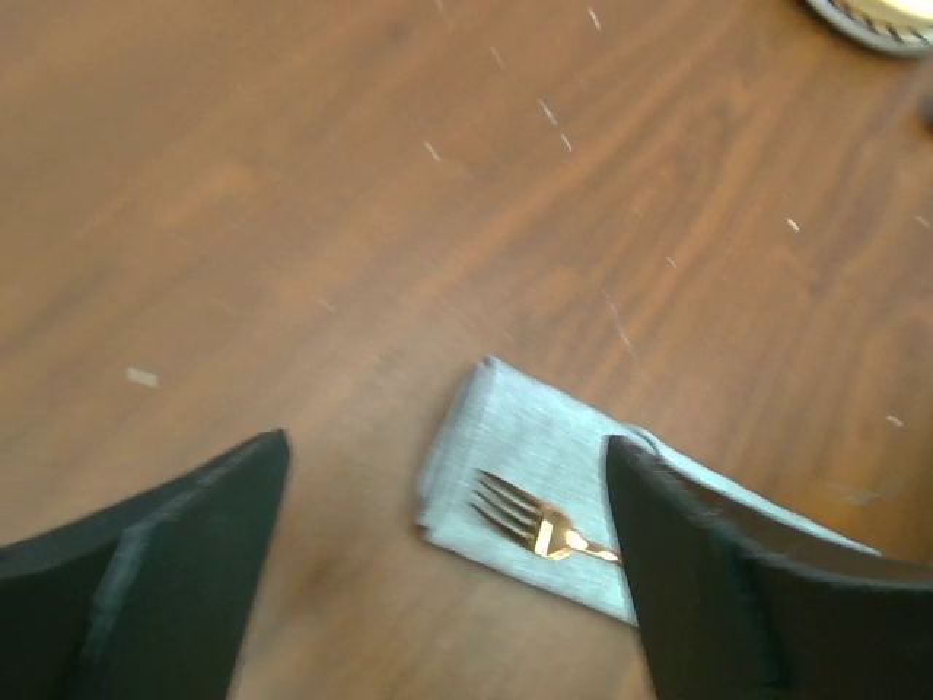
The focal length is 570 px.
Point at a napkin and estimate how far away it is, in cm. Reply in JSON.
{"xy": [510, 426], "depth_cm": 26.3}
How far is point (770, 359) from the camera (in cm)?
34.4
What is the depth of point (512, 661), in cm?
25.9
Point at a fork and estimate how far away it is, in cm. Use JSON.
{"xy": [529, 521], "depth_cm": 26.0}
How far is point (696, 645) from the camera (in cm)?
9.1
